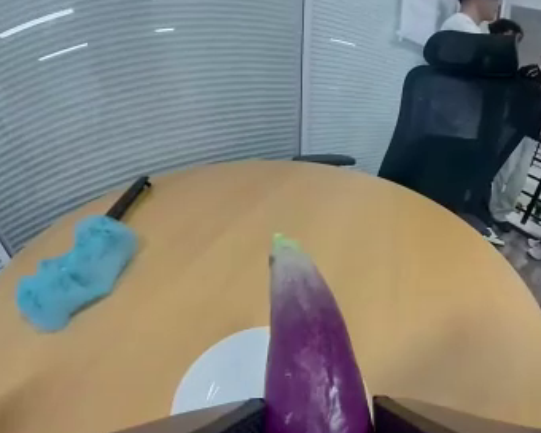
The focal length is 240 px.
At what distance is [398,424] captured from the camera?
5.3 cm

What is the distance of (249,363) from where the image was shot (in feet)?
0.591

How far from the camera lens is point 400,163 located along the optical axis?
0.857 meters

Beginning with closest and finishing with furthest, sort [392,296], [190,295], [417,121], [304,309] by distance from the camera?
1. [304,309]
2. [392,296]
3. [190,295]
4. [417,121]

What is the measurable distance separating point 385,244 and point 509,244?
2159 millimetres

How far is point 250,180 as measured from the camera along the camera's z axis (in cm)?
61.1

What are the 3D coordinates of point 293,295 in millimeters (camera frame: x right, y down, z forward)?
(10, 36, 107)

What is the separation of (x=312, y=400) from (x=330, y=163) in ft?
2.917

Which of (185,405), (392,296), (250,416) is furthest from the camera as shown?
(392,296)

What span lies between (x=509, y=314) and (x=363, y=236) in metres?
0.238

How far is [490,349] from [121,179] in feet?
3.012

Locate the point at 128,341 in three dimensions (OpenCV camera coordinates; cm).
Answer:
(-15.9, 12.3, 22.3)

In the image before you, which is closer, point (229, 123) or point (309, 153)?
point (229, 123)

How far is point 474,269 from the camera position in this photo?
0.265 meters

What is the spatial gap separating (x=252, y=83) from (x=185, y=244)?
663mm

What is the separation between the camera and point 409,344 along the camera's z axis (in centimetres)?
18.2

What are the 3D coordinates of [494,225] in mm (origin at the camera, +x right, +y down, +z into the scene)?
(1951, -41, 1603)

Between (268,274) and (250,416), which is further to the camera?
(268,274)

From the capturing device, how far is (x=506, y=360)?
5.49 inches

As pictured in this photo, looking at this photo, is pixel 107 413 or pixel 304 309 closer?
pixel 304 309

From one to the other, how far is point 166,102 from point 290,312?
79.5 cm

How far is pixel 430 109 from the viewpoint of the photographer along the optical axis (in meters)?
0.739

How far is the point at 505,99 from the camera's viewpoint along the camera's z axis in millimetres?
500
